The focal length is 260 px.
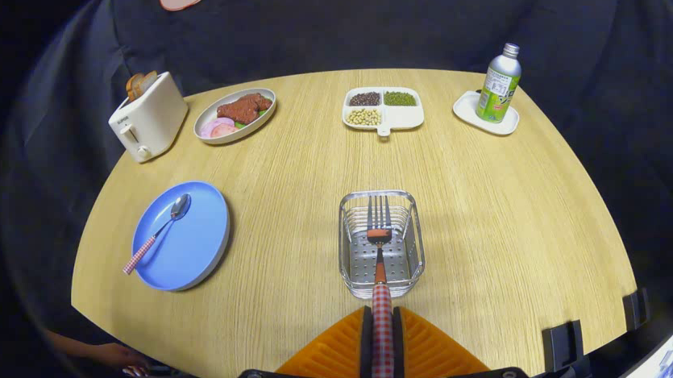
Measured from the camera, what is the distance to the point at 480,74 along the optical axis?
22.90 inches

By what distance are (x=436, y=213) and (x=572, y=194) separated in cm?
26.2

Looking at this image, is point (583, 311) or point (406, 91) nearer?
point (583, 311)

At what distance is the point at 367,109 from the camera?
1.630 ft

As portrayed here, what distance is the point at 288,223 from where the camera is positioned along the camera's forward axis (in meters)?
0.375

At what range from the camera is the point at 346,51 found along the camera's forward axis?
2.231 ft

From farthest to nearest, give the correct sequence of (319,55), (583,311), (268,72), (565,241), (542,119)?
(268,72), (319,55), (542,119), (565,241), (583,311)

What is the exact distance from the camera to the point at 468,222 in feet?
1.071

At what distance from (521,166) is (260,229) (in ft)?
1.449

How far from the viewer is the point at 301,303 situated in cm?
29.7

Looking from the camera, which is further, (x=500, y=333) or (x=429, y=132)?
(x=429, y=132)

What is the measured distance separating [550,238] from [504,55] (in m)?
0.360

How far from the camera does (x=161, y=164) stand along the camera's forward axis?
0.530 metres

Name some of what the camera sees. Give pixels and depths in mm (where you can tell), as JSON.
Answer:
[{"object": "wire cutlery holder", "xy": [404, 265]}, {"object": "green bottle", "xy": [499, 85], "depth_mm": 367}, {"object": "spoon", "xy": [156, 232], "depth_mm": 387}, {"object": "wooden table", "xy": [504, 225], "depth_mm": 312}, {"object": "white toaster", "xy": [147, 117]}, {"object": "blue plate", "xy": [199, 245], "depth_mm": 365}]

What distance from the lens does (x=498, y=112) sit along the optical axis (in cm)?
41.5

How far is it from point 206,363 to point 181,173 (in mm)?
413

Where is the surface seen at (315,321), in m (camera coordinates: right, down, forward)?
(-0.032, 0.180, 0.279)

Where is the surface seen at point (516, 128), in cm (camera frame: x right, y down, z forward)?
(35.5, -14.9, 43.2)
